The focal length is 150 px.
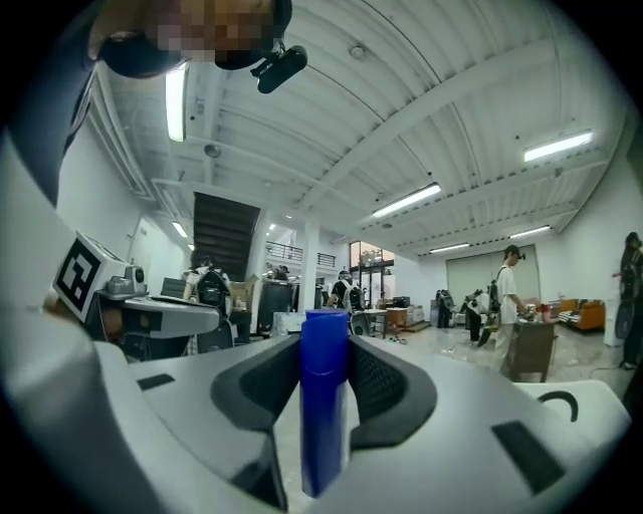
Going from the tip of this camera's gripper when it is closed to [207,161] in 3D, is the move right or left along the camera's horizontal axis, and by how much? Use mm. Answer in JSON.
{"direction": "left", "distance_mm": 1585}

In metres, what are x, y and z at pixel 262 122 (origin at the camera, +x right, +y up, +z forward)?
(-0.711, 1.596, 1.352)

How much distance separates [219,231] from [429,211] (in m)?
4.701

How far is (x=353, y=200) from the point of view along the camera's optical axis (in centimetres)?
267.9

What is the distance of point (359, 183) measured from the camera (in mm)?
2374

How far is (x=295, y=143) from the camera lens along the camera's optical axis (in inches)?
65.76

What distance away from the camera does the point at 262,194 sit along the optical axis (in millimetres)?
2725

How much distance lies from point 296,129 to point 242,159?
97.3 centimetres

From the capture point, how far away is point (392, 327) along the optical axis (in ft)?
14.369

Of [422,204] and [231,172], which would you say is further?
[422,204]

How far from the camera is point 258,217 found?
328.2 centimetres

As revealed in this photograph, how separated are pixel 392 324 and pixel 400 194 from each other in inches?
152.90

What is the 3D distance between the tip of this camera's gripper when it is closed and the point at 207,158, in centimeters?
253.3

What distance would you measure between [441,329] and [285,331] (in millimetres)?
5411

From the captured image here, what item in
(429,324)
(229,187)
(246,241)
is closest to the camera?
(229,187)

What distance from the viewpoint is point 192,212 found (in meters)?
2.740

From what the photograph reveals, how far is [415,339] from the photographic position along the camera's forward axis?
11.498 ft

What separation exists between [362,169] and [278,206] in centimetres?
162.7

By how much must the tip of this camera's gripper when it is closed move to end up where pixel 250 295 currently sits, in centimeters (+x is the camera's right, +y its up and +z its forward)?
(-123.2, -56.6, 229.7)

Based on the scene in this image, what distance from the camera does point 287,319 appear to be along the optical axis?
210.2 centimetres

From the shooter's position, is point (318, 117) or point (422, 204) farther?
point (422, 204)

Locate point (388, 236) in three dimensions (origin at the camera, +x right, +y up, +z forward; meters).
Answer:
(1.990, 0.705, 4.443)

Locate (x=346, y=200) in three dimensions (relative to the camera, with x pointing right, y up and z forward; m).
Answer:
(0.432, 1.136, 2.796)

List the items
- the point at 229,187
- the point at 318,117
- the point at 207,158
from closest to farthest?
the point at 318,117 → the point at 207,158 → the point at 229,187

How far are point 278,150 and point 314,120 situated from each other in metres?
0.652

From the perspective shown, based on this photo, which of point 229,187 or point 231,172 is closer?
point 231,172

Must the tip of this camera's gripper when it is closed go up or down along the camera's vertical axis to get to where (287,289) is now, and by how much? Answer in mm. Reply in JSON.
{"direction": "down", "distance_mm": 554}
